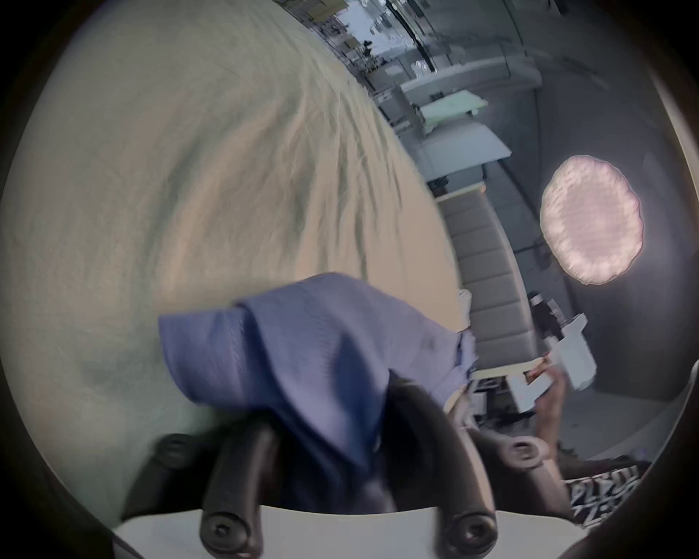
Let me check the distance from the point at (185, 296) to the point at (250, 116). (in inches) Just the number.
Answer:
5.4
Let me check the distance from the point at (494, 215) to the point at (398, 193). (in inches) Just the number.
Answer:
41.5
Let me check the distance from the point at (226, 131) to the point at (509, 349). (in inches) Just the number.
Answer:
47.1
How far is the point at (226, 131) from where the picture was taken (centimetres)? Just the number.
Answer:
9.2
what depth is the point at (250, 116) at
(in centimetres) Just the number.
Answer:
11.0
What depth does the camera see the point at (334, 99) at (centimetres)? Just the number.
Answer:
26.6
